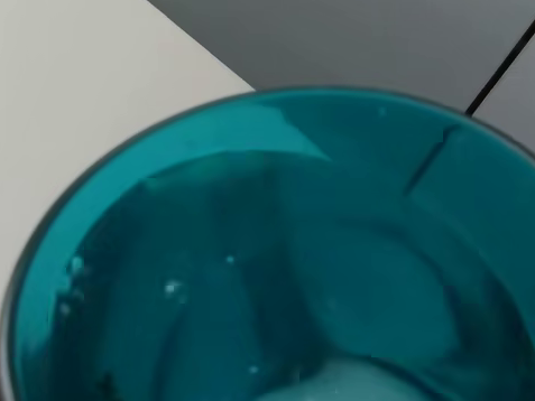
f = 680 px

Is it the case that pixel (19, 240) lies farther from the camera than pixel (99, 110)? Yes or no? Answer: no
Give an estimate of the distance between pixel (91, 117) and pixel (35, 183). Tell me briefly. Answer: Around 5.2cm, point to point.
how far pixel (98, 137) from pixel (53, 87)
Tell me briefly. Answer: About 3.9cm apart.
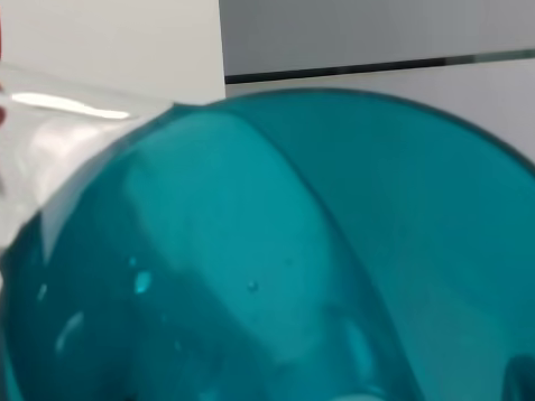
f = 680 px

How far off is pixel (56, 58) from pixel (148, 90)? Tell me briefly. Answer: 5.1cm
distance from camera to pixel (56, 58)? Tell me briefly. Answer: Approximately 29.1cm.
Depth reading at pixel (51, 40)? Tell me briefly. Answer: About 28.9cm from the camera.
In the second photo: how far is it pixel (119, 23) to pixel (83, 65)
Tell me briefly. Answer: About 2.9cm.
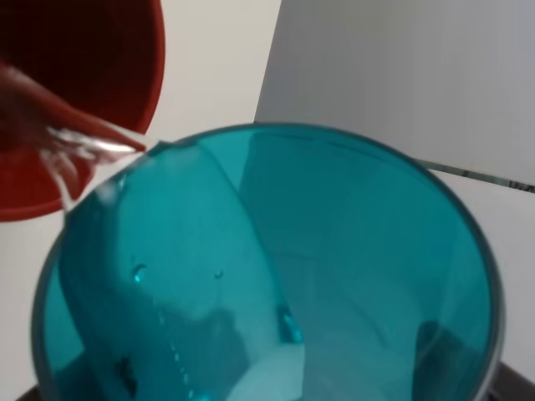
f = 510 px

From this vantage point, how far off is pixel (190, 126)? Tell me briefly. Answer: Somewhere near 31.7cm.
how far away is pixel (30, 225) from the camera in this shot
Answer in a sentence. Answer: The camera is 24.4cm from pixel (30, 225).
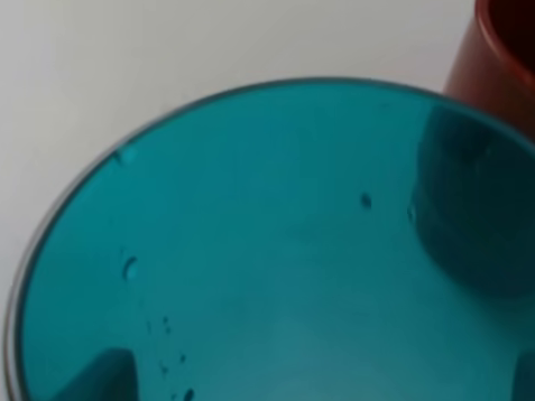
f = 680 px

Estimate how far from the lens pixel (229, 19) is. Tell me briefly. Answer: Approximately 31.6cm.
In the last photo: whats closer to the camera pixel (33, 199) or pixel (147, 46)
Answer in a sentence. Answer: That would be pixel (33, 199).
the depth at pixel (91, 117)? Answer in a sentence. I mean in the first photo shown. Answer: It's about 38.3cm away.
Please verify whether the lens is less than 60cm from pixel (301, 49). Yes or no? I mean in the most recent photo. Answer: yes
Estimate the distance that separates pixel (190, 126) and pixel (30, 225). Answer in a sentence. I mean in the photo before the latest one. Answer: I get 11.3cm.
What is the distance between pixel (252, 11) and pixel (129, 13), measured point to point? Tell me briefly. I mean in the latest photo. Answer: About 5.6cm apart.
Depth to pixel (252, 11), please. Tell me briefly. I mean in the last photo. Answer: About 32.1cm.
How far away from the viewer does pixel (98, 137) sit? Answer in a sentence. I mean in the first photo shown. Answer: The depth is 37.7cm.
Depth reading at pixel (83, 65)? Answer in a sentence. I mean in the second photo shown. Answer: I'd say 30.2cm.
